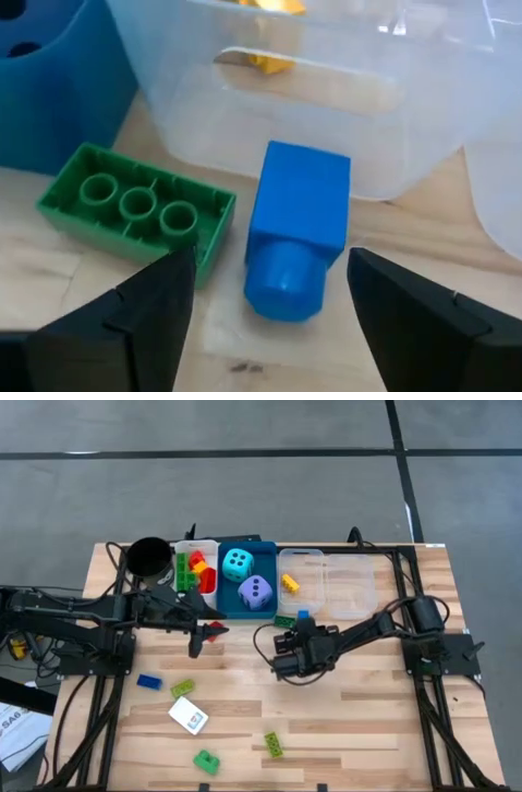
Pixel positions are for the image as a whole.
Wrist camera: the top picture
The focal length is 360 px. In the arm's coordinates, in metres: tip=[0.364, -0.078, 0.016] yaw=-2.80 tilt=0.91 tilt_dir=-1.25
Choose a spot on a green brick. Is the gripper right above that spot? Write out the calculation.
Green brick: at (137, 210)
Going straight down, the gripper lands at: (273, 260)
Gap right in the picture ≈ -0.049 m
Gap up in the picture ≈ 0.025 m
Picture right, in the arm's axes = (cos(yaw), sin(yaw)) = (cos(-2.80), sin(-2.80)) = (-0.942, -0.335)
Picture up, in the arm's axes = (-sin(yaw), cos(yaw)) = (0.335, -0.942)
Move = gap right × picture right + gap up × picture up = -0.049 × (-0.942, -0.335) + 0.025 × (0.335, -0.942) = (0.055, -0.007) m
New position = tip + move = (0.364, -0.078) + (0.055, -0.007) = (0.419, -0.085) m
Length of the move = √(0.055² + (-0.007)²) = 0.055 m
Lined up (within 0.02 m)? 0.055 ≥ 0.02, so no
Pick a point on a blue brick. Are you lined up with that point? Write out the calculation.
Blue brick: at (294, 236)
Going straight down, the gripper lands at: (273, 260)
Gap right in the picture ≈ 0.007 m
Gap up in the picture ≈ 0.007 m
Picture right, in the arm's axes = (cos(yaw), sin(yaw)) = (cos(-2.80), sin(-2.80)) = (-0.942, -0.335)
Picture up, in the arm's axes = (-sin(yaw), cos(yaw)) = (0.335, -0.942)
Move = gap right × picture right + gap up × picture up = 0.007 × (-0.942, -0.335) + 0.007 × (0.335, -0.942) = (-0.004, -0.009) m
New position = tip + move = (0.364, -0.078) + (-0.004, -0.009) = (0.360, -0.087) m
Length of the move = √((-0.004)² + (-0.009)²) = 0.010 m
Lined up (within 0.02 m)? 0.010 < 0.02, so yes
